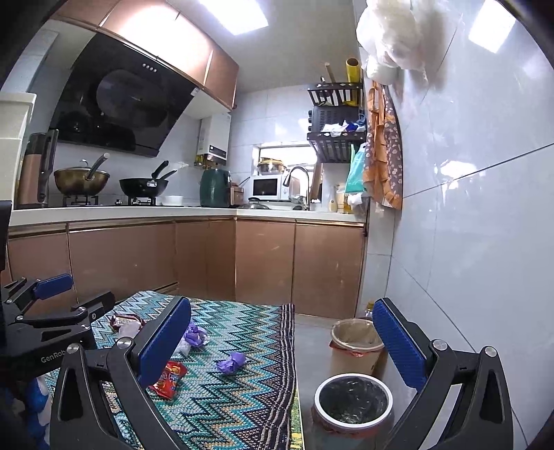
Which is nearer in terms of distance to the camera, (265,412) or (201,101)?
(265,412)

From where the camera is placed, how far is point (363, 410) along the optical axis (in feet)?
1.707

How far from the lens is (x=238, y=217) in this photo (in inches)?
60.13

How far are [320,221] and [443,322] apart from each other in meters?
1.047

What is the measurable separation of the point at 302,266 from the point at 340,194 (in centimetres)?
77.1

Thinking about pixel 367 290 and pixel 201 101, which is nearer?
pixel 367 290

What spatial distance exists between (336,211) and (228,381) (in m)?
1.627

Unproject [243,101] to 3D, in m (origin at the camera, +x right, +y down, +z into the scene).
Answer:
(-0.443, -1.535, 2.069)

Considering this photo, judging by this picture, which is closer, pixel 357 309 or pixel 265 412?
pixel 265 412

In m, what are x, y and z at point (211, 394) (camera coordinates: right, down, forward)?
(-0.130, 0.293, 0.298)

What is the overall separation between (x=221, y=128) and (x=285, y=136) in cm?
64.6

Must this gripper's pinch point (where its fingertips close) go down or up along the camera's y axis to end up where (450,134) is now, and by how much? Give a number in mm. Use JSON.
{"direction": "up", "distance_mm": 276}

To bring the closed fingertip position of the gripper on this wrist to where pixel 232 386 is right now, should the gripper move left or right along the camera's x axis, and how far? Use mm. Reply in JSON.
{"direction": "left", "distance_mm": 96}

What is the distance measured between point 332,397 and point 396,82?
1379mm

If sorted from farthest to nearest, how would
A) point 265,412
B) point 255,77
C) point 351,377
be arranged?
point 255,77, point 351,377, point 265,412

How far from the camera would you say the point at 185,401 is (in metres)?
0.263

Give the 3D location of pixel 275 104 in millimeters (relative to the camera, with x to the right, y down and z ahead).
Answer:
(-73, -1397, 1978)

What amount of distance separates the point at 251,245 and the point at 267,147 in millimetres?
1143

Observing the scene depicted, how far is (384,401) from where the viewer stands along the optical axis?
462mm

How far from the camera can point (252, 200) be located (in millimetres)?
1909

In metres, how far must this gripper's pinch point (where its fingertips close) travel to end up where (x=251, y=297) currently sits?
1.516

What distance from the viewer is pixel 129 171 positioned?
1.144 metres

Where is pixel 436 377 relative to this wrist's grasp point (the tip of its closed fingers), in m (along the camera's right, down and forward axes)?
(0.054, 0.014, -0.081)

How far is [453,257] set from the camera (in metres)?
0.357

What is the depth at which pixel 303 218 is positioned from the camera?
54.42 inches

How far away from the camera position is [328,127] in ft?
4.285

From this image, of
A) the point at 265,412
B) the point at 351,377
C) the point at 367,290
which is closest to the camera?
the point at 265,412
